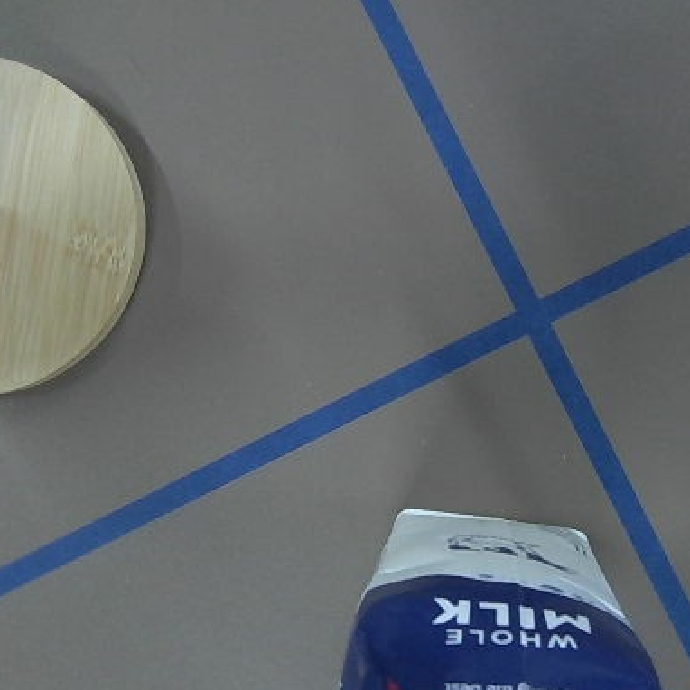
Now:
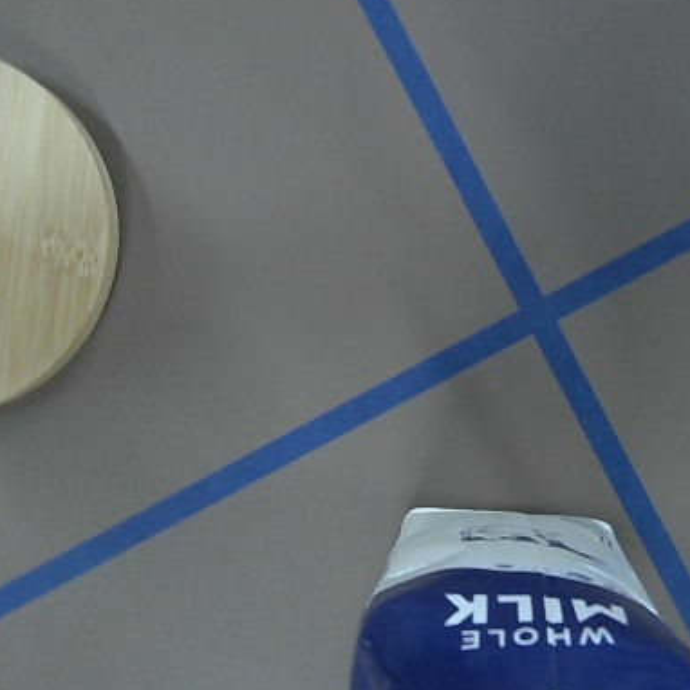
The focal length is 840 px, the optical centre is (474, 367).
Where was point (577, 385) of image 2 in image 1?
[568, 383]
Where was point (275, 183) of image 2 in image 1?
[291, 188]
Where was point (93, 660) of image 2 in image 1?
[109, 629]
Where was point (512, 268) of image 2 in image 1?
[509, 272]
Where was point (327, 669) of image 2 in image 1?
[327, 643]
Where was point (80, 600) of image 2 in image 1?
[99, 572]
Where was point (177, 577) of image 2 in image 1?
[190, 553]
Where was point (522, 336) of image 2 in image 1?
[518, 336]
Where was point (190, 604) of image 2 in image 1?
[201, 578]
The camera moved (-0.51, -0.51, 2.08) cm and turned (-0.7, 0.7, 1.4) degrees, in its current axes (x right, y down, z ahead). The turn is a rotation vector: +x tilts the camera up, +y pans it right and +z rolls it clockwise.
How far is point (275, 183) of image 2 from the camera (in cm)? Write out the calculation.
Same point in image 1: (291, 188)
Lens distortion: small
Without the rotation = (291, 188) rotated by (0.7, -0.7, -1.4) degrees = (275, 181)
Disparity in y = 181 - 183 = -2 px, too small to triangulate
Depth by eye: about 30.3 cm
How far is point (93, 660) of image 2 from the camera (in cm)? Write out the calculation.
Same point in image 1: (109, 629)
Lens distortion: small
Without the rotation = (109, 629) rotated by (0.7, -0.7, -1.4) degrees = (105, 628)
Disparity in y = 628 - 660 = -32 px
Pixels from centre = 628 - 367 = 261 px
Depth = (focal length * move down - pixels from centre * move ahead) / disparity = (840 * (-0.51) - 261 * 2.08) / (-32) = (-428.4 - 542.88) / (-32) = -971.28 / (-32) = 30.4 cm
